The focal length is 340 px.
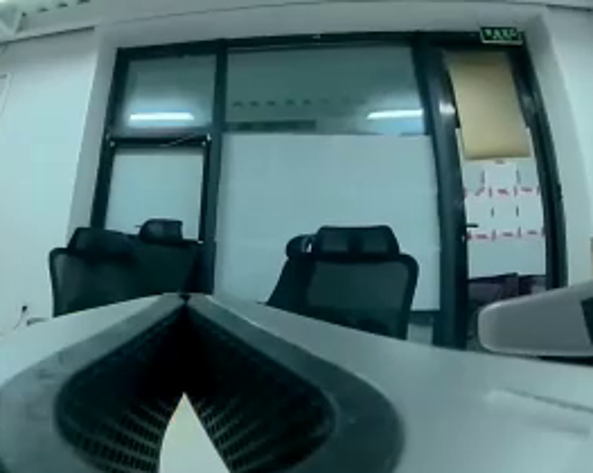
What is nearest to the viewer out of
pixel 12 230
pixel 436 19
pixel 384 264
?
pixel 384 264

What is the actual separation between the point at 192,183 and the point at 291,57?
4.181 feet

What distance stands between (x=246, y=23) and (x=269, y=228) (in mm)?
1543

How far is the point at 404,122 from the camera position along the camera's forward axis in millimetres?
2482

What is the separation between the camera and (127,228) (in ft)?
7.725

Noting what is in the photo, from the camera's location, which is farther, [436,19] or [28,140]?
[436,19]

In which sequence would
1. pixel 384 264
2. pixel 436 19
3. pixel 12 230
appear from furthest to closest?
pixel 436 19
pixel 12 230
pixel 384 264

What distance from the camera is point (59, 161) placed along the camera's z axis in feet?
6.590

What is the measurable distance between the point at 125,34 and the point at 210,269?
2009mm

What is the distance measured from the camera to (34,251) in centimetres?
199.0

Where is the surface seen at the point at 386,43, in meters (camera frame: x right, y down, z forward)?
(0.796, -1.452, 2.481)

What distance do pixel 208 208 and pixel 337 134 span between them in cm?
107.0

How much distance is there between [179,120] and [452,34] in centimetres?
230.7

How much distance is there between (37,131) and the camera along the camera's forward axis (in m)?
2.004

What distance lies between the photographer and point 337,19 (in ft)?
7.347

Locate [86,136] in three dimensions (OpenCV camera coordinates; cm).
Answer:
(-150.5, -67.9, 206.6)

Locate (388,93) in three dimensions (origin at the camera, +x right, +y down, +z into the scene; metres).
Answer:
(0.740, -1.026, 2.483)

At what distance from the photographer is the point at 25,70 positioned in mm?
2009

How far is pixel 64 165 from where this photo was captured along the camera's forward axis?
6.587 feet

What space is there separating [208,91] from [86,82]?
3.236ft

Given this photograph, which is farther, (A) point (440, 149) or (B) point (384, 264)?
(A) point (440, 149)

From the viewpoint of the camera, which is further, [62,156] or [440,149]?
[440,149]

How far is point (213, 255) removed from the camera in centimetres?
237.0
